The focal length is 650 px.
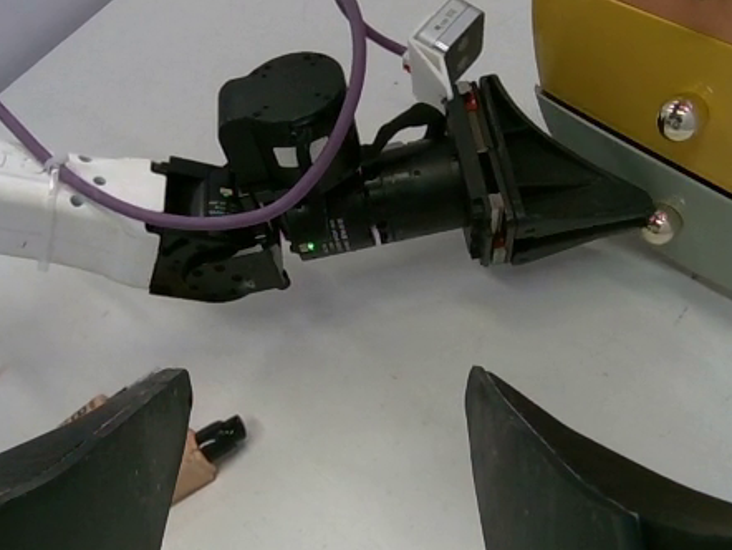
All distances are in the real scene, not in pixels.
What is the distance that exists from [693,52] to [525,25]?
0.336m

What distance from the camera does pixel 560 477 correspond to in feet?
0.281

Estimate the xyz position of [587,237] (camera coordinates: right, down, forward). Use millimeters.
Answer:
(130, -22, 387)

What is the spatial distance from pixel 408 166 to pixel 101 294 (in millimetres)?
322

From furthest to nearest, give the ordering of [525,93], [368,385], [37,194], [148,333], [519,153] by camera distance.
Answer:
[525,93] → [148,333] → [368,385] → [519,153] → [37,194]

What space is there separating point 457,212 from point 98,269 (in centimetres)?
21.3

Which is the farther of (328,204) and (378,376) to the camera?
(378,376)

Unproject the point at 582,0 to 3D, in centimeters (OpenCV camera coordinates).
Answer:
(10.8, -13.7, 33.3)

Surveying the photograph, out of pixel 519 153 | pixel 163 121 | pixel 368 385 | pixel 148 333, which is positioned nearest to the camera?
pixel 519 153

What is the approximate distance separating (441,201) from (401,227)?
28 mm

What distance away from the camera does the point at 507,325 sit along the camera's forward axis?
16.97 inches

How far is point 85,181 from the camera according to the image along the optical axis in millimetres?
348

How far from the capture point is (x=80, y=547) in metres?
0.090

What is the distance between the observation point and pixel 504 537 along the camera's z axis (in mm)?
113

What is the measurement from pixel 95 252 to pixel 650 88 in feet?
1.013

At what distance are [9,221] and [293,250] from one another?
0.156 m

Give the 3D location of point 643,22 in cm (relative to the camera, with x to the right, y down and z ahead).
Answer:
(12.9, -11.7, 30.9)

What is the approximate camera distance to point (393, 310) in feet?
1.523

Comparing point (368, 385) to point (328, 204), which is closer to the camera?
point (328, 204)

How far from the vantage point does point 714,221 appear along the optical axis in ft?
1.139

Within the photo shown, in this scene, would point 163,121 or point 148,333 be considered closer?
point 148,333

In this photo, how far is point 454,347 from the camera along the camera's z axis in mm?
433

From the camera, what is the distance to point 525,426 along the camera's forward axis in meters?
0.106
